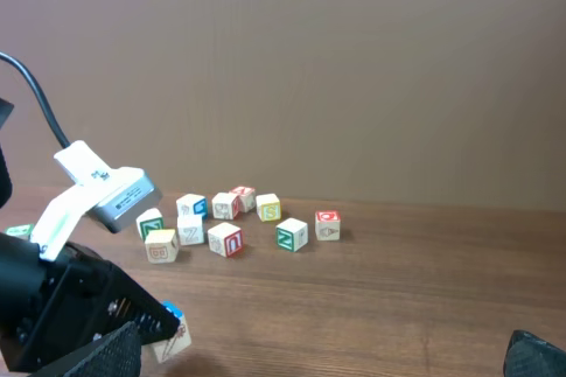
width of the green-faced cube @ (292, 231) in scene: 4 cm
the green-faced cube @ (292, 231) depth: 48 cm
